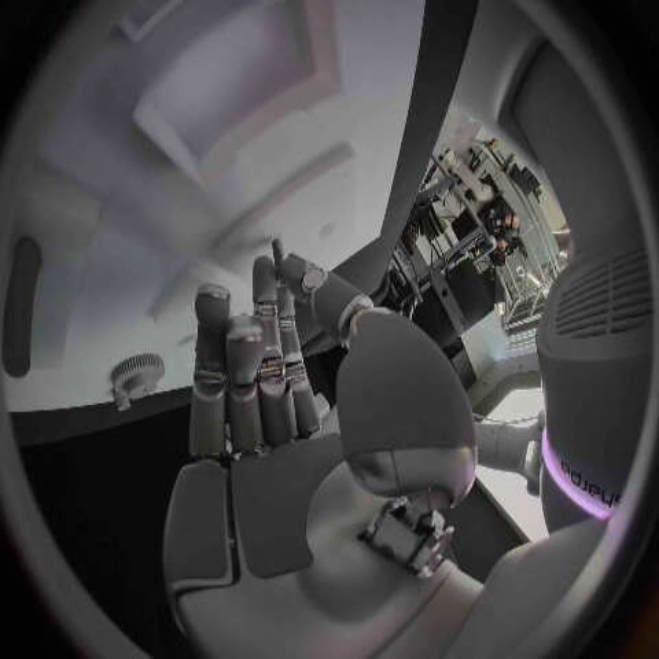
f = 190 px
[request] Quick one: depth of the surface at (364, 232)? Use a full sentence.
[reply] From where the picture was taken, the surface at (364, 232) is about 21.9 centimeters away.
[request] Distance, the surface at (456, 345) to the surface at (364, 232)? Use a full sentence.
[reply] The direct distance between the surface at (456, 345) and the surface at (364, 232) works out to 420.8 centimeters.
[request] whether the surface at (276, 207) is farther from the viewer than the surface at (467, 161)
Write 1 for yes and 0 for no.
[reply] 0
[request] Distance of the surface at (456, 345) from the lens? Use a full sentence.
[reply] The range from the camera to the surface at (456, 345) is 336.3 centimeters.
